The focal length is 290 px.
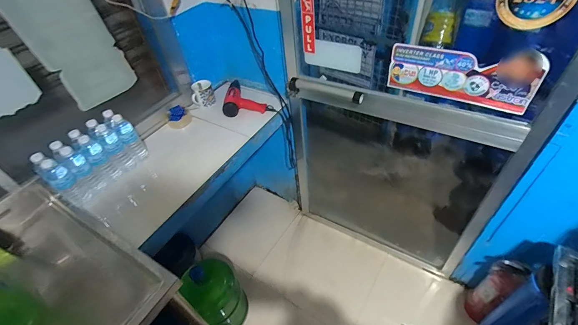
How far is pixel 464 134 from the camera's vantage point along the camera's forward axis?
0.990 m

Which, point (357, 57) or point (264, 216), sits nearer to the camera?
point (357, 57)

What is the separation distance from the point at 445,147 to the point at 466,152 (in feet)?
0.449

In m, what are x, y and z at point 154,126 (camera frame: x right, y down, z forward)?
(-0.565, -0.150, 1.219)

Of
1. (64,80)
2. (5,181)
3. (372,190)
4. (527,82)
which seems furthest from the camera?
(372,190)

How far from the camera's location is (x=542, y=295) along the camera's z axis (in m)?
0.876

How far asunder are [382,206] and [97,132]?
1713 mm

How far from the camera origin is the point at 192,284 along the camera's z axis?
3.938ft

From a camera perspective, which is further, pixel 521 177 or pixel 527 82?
pixel 521 177

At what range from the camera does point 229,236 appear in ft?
5.846

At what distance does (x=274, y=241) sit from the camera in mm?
1740

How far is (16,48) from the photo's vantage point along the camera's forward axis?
35.05 inches

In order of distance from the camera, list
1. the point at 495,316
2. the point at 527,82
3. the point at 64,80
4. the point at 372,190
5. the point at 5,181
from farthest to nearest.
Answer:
the point at 372,190, the point at 495,316, the point at 64,80, the point at 5,181, the point at 527,82

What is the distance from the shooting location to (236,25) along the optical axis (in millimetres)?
1225

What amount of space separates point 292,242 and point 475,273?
0.932 metres

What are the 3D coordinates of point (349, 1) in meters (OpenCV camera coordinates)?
(0.352, -0.938, 1.679)

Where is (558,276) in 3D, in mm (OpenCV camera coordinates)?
(767, 326, 825)

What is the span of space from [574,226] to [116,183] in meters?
1.623

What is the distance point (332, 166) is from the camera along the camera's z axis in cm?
215.7

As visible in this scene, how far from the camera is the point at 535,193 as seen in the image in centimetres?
97.2

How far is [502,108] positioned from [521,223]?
0.507m

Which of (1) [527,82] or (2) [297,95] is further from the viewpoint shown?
(2) [297,95]

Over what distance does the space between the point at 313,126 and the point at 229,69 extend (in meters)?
1.333
